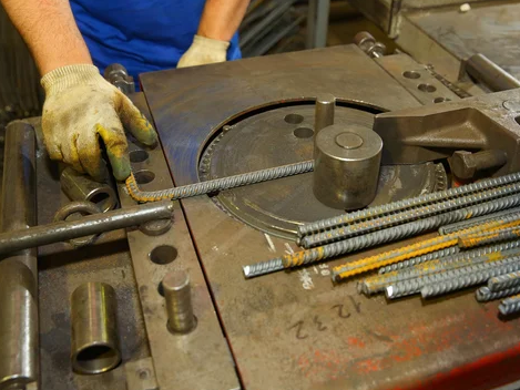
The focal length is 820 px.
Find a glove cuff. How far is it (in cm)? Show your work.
Pixel: (69, 77)
Edges: (41, 83), (98, 70)
Size in the image = sqrt((98 - 41)^2 + (83 - 70)^2) = 58 px
True size ≈ 9.4 cm
Distance = focal length * true size / size in the image = 820 * 9.4 / 58 = 132.9 cm
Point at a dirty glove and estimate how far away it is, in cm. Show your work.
Pixel: (90, 121)
Edges: (49, 72), (130, 172)
Size in the image = sqrt((130 - 49)^2 + (172 - 72)^2) = 129 px
True size ≈ 19.4 cm
Distance = focal length * true size / size in the image = 820 * 19.4 / 129 = 123.3 cm
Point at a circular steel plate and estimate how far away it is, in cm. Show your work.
Pixel: (293, 147)
Edges: (200, 165), (444, 176)
Size in the image = sqrt((444 - 200)^2 + (176 - 165)^2) = 244 px
True size ≈ 37.6 cm
Distance = focal length * true size / size in the image = 820 * 37.6 / 244 = 126.4 cm
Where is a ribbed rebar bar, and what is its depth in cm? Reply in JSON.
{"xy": [449, 193], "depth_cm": 114.3}
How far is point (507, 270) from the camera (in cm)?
103.4
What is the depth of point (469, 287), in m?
1.054
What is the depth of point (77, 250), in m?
1.168
